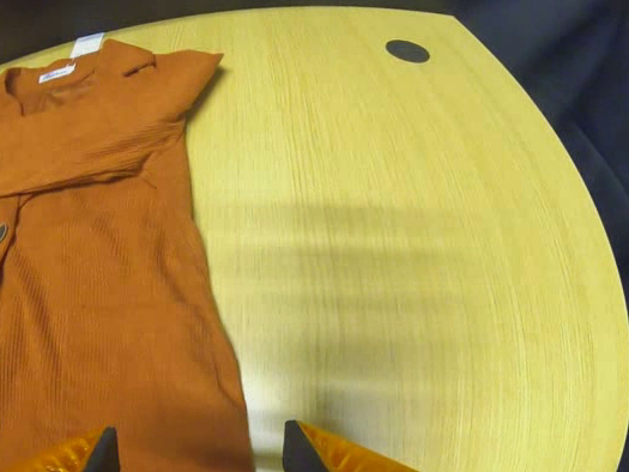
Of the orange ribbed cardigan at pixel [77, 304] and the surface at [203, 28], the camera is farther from the surface at [203, 28].
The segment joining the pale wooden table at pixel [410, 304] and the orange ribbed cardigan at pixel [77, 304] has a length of 0.255 meters.
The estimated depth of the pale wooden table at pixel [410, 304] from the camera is 0.278 meters.
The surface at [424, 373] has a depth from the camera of 0.253 meters.
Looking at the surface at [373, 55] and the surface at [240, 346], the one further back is the surface at [373, 55].
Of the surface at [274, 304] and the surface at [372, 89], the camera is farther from the surface at [372, 89].
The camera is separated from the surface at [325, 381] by 0.247 meters.
